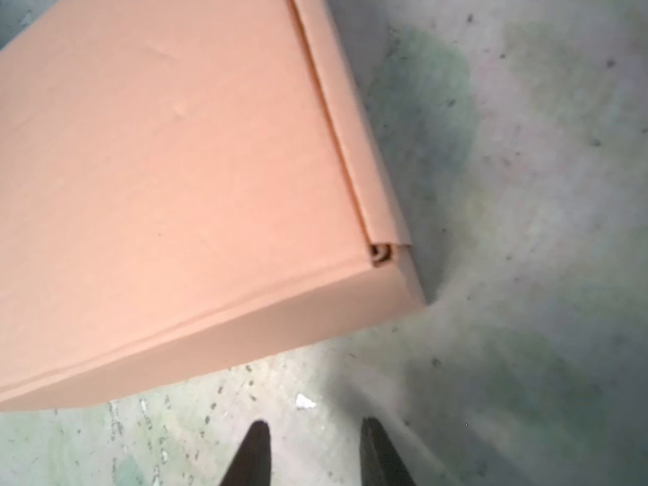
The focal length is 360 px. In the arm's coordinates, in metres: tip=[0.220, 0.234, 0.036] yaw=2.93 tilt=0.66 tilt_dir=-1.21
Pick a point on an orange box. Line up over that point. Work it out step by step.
Orange box: at (165, 222)
Going straight down, the gripper lands at: (335, 405)
Offset right in the picture ~ -0.031 m
Offset up in the picture ~ 0.053 m
Picture right, in the arm's axes = (cos(yaw), sin(yaw)) = (cos(2.93), sin(2.93)) = (-0.978, 0.210)
Picture up, in the arm's axes = (-sin(yaw), cos(yaw)) = (-0.210, -0.978)
Move = offset right * picture right + offset up * picture up = -0.031 * (-0.978, 0.210) + 0.053 * (-0.210, -0.978) = (0.019, -0.058) m
Goal = tip + move = (0.220, 0.234) + (0.019, -0.058) = (0.239, 0.176) m
Length of the move = sqrt(0.019**2 + (-0.058)**2) = 0.061 m
Lined up before the move (within 0.02 m)? 0.061 >= 0.02, so no
